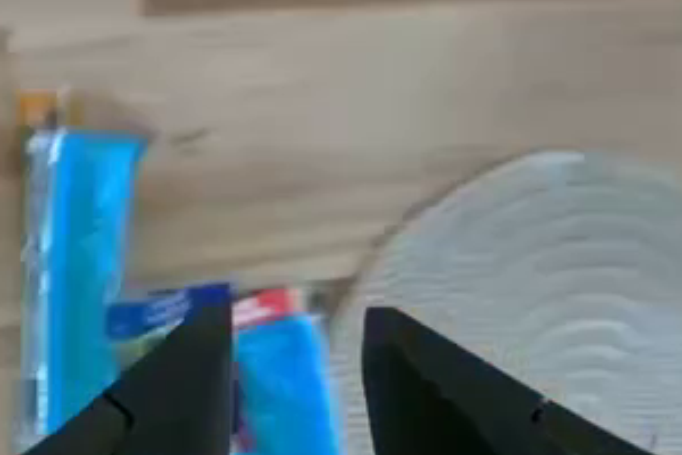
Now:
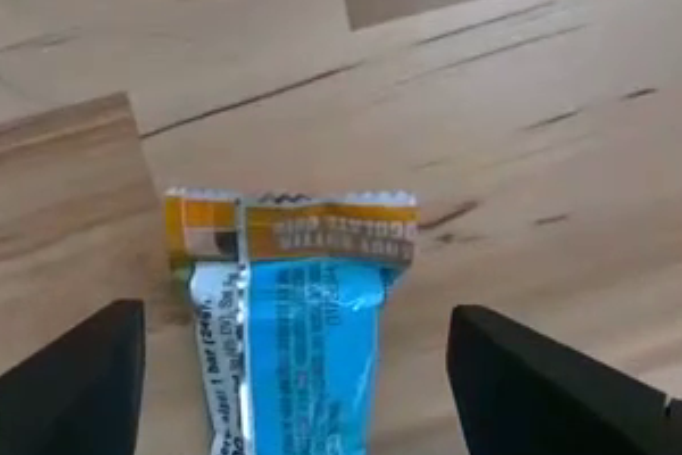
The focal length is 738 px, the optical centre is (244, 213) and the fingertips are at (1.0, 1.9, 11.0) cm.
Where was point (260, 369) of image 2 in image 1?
[58, 188]
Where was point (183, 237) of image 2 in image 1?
[26, 115]
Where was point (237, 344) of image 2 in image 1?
[46, 171]
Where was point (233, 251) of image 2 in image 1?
[53, 123]
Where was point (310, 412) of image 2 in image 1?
[84, 217]
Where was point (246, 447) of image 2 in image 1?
[45, 234]
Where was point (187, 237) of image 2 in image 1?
[28, 116]
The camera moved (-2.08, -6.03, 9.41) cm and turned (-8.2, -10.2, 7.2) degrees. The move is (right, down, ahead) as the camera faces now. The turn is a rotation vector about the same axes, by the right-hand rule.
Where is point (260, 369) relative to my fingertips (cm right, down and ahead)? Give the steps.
In image 1: (58, 188)
Lens distortion: small
Without the rotation = (58, 188) rotated by (8.2, 10.2, -7.2) degrees = (183, 98)
Shift in y = 98 - 369 = -271 px
Pixels from centre = 98 - 213 = -115 px
Depth = (focal length · move down - pixels from centre · move ahead) / shift = (738 · (-6.03) - (-115) · 9.41) / (-271) = (-4450.14 - (-1082.15)) / (-271) = -3367.99 / (-271) = 12.4 cm
Right of the camera = (x - centre x) · depth / focal length = (260 - 244) · 12.4 / 738 = 0.3 cm
Down from the camera = (y - centre y) · depth / focal length = (369 - 213) · 12.4 / 738 = 2.6 cm
From the fingertips = (right, down, depth) - fingertips = (0.3, 2.6, 12.4) - (1.0, 1.9, 11.0) = (-0.7, 0.7, 1.4) cm
Would the fingertips close on that exact spot? maybe
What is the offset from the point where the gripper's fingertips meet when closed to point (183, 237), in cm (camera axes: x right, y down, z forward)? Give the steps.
In image 1: (26, 115)
Lens distortion: small
Without the rotation = (26, 115) rotated by (8.2, 10.2, -7.2) degrees = (142, 31)
Shift in y = 31 - 237 = -206 px
Pixels from centre = 31 - 213 = -182 px
Depth = (focal length · move down - pixels from centre · move ahead) / shift = (738 · (-6.03) - (-182) · 9.41) / (-206) = (-4450.14 - (-1712.62)) / (-206) = -2737.52 / (-206) = 13.3 cm
Right of the camera = (x - centre x) · depth / focal length = (183 - 244) · 13.3 / 738 = -1.1 cm
Down from the camera = (y - centre y) · depth / focal length = (237 - 213) · 13.3 / 738 = 0.4 cm
From the fingertips = (right, down, depth) - fingertips = (-1.1, 0.4, 13.3) - (1.0, 1.9, 11.0) = (-2.1, -1.5, 2.3) cm
Would the fingertips close on that exact spot? no
